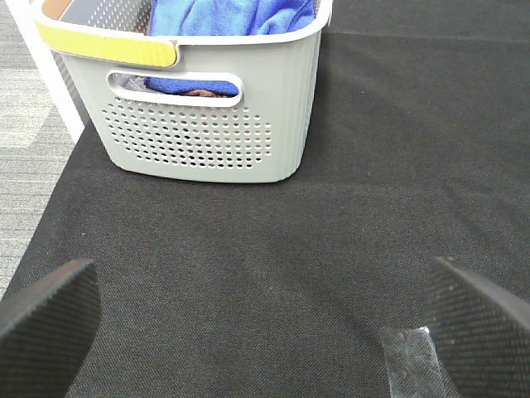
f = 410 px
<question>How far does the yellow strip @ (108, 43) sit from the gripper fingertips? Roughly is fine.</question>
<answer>About 278 millimeters.</answer>
